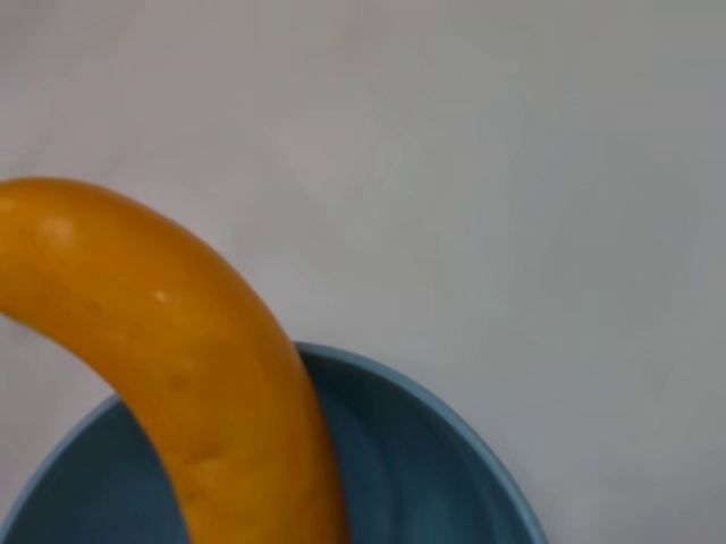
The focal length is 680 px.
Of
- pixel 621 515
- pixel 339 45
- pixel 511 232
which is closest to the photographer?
pixel 621 515

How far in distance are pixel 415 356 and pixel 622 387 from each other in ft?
0.226

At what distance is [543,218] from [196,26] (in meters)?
0.199

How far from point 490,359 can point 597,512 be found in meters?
0.058

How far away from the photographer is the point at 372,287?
0.861 feet

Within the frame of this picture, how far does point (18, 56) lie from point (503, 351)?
0.962 ft

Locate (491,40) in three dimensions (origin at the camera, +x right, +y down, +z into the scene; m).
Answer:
(0.051, -0.098, 0.291)

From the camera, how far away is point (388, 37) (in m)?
0.309

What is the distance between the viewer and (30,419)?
276mm

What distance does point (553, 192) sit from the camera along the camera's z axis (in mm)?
254

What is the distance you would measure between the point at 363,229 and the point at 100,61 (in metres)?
0.172

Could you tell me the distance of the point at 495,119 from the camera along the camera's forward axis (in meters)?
0.275

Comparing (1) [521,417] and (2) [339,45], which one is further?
(2) [339,45]

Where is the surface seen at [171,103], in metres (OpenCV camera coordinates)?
(-0.093, -0.079, 0.322)

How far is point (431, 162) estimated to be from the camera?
277 mm

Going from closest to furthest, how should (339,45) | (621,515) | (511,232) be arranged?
(621,515) → (511,232) → (339,45)

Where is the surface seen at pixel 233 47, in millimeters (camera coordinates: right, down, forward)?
(-65, -108, 328)

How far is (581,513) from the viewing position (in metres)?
0.207

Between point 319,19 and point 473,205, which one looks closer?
point 473,205

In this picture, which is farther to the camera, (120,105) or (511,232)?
(120,105)

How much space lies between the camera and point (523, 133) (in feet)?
0.881

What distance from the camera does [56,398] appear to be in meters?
0.278

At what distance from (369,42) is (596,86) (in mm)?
103
